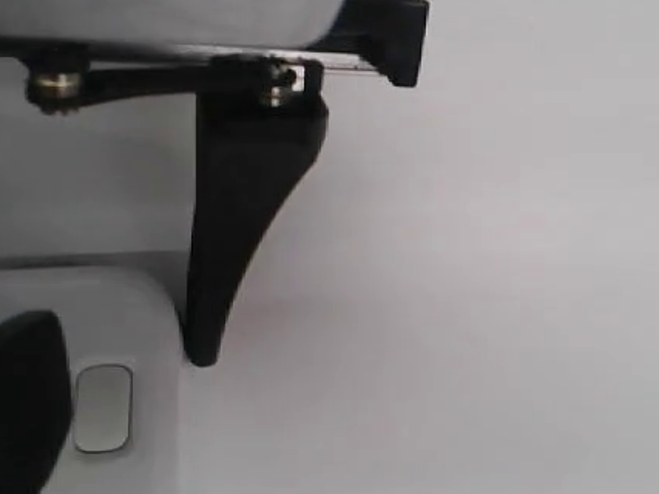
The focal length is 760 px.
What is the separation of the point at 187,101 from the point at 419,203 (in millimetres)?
75

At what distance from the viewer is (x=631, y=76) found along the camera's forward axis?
0.818ft

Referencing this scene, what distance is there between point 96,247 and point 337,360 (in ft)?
0.234

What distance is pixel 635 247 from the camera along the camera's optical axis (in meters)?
0.227

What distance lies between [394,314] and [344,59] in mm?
80

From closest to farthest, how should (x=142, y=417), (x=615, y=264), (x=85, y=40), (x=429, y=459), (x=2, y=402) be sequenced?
(x=85, y=40) → (x=2, y=402) → (x=142, y=417) → (x=429, y=459) → (x=615, y=264)

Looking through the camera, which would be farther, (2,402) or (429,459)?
(429,459)

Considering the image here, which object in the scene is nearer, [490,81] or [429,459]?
[429,459]

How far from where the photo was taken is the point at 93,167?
0.216 metres

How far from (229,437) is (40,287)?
58 millimetres

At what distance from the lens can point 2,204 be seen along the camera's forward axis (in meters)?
0.210

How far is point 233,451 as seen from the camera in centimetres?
19.4

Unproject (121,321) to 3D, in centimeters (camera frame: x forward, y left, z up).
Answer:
(17.5, 4.6, -1.6)

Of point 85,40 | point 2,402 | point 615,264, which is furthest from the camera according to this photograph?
point 615,264

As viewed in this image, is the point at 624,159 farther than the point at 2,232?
Yes

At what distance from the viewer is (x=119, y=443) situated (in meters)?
0.167

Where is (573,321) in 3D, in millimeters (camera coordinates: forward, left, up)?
(217, -70, -21)

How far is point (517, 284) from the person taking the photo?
0.219 metres

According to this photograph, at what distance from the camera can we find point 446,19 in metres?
0.250

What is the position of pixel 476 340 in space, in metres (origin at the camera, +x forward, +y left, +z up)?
(0.212, -0.041, -0.026)

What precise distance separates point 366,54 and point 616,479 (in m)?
0.131

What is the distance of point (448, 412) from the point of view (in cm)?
20.4

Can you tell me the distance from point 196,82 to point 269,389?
0.299ft
